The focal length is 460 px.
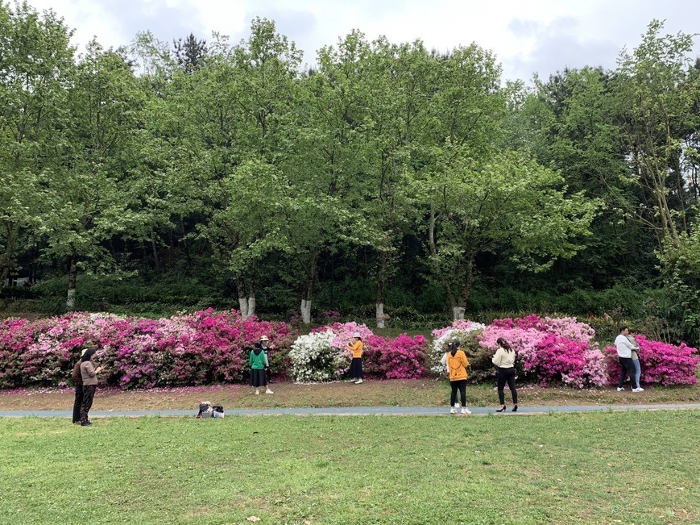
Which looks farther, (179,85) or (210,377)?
(179,85)

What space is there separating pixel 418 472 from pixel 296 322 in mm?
16206

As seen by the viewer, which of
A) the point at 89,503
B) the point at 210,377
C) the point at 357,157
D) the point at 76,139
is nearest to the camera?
the point at 89,503

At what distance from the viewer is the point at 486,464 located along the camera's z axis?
21.0 ft

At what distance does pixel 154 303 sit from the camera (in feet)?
82.3

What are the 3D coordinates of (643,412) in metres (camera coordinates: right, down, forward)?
(6.21, 3.17, 9.80)

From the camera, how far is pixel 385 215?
20345 millimetres

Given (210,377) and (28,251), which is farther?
(28,251)

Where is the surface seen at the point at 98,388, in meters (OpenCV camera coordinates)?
(-7.57, 3.78, 13.65)

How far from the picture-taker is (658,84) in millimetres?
22882

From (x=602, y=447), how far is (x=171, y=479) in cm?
645

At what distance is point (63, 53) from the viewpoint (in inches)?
864

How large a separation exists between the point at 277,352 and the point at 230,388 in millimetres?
1748

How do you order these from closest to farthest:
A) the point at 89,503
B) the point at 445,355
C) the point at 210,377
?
the point at 89,503
the point at 445,355
the point at 210,377

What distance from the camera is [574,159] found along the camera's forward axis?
27.2m

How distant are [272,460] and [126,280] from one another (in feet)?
83.3

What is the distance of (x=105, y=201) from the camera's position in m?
21.1

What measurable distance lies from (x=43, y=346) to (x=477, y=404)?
506 inches

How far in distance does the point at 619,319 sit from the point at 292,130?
16968 millimetres

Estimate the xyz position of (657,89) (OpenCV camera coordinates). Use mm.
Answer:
(15331, -8600, 22977)

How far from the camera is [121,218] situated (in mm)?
19571

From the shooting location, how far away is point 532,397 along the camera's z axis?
1146 cm

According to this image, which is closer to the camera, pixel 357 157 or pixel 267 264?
pixel 357 157
